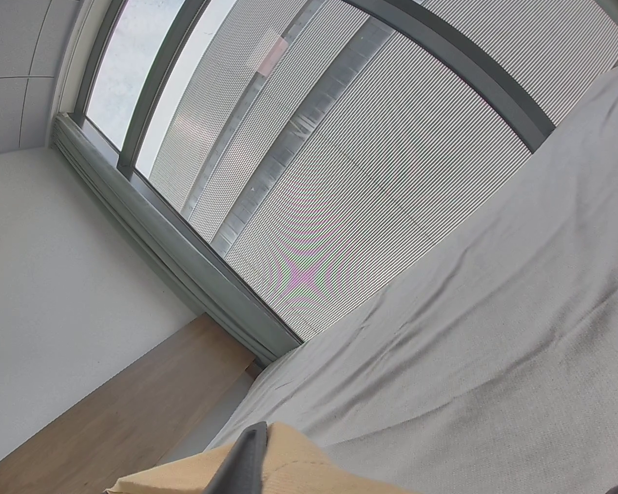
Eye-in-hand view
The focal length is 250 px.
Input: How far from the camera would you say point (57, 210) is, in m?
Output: about 1.163 metres
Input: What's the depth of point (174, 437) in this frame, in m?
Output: about 0.725 metres
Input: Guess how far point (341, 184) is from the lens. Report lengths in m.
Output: about 1.075 metres
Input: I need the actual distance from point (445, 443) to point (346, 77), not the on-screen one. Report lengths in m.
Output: about 1.174 metres
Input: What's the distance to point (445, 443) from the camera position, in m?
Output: about 0.200 metres
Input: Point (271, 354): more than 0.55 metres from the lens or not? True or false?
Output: true
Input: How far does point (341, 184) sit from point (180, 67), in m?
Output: about 1.144 metres
